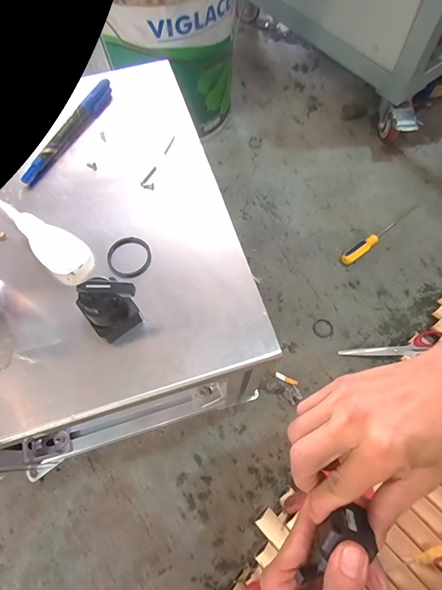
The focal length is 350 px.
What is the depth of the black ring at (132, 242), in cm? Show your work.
Edges: (106, 257), (151, 257)
True size across the view ~ 3.6 cm
Size in the image = 151 - 106 = 45 px
Distance from the camera = focal length * true size / size in the image = 350 * 3.6 / 45 = 28.0 cm
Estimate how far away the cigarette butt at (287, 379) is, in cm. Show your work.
Edges: (274, 374), (297, 385)
True size across the view ~ 4.3 cm
Size in the image = sqrt((297 - 274)**2 + (385 - 374)**2) = 25 px
Distance from the camera = focal length * true size / size in the image = 350 * 4.3 / 25 = 60.2 cm
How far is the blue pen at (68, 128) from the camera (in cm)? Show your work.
Edges: (110, 85), (23, 184)
True size across the view ~ 12.4 cm
Size in the image = sqrt((110 - 23)**2 + (184 - 85)**2) = 132 px
Distance from the camera = focal length * true size / size in the image = 350 * 12.4 / 132 = 32.9 cm
